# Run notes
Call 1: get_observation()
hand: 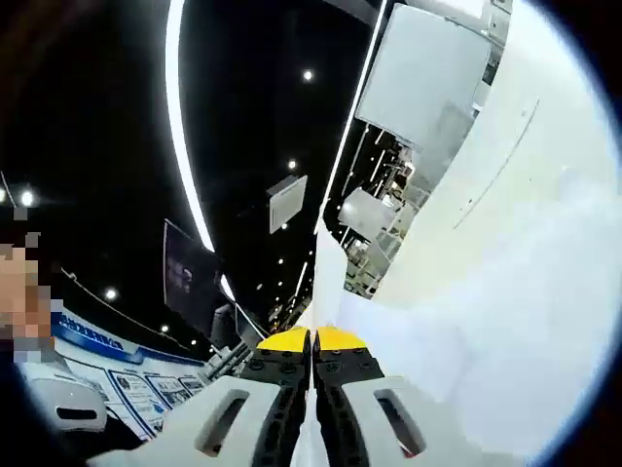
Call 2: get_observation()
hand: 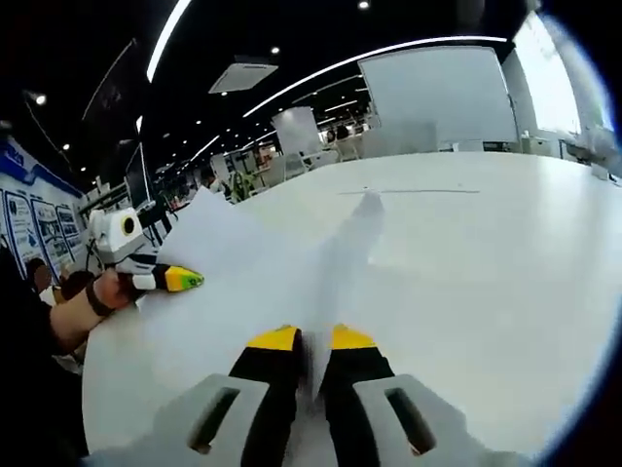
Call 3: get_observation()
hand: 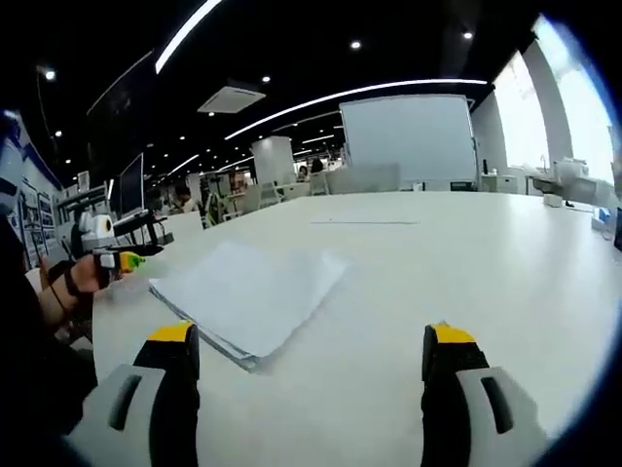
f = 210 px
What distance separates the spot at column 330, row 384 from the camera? 0.11 meters
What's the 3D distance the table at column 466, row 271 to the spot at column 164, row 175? 6.67 meters
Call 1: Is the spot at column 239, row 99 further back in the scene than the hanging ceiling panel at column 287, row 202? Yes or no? no
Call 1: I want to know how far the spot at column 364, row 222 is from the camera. 6.17 meters
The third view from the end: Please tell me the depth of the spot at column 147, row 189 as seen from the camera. 1.77 meters
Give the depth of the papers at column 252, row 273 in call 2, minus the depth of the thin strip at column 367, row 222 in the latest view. -0.27 meters
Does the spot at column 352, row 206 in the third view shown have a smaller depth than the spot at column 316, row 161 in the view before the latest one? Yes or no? yes
